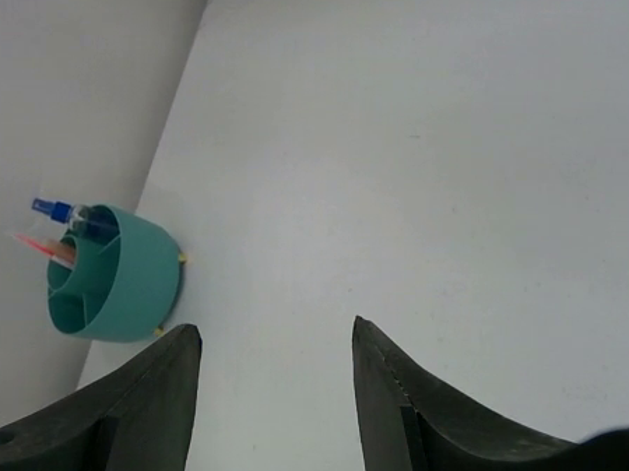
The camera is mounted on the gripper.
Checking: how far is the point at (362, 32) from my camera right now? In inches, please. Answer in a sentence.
Looking through the camera, the point at (362, 32) is about 22.2 inches away.
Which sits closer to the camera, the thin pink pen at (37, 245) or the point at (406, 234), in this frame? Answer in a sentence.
Comparing how far the thin pink pen at (37, 245) and the point at (406, 234) are from the camera, the nearer is the point at (406, 234).
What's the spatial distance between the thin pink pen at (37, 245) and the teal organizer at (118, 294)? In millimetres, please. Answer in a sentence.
The distance separating the thin pink pen at (37, 245) and the teal organizer at (118, 294) is roughly 114 millimetres.
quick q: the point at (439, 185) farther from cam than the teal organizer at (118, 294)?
nope
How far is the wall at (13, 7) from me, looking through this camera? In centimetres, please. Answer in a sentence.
From where the picture was taken, the wall at (13, 7) is about 62.8 centimetres away.
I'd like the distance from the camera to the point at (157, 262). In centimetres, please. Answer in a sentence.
The distance between the lens and the point at (157, 262) is 58.5 centimetres.
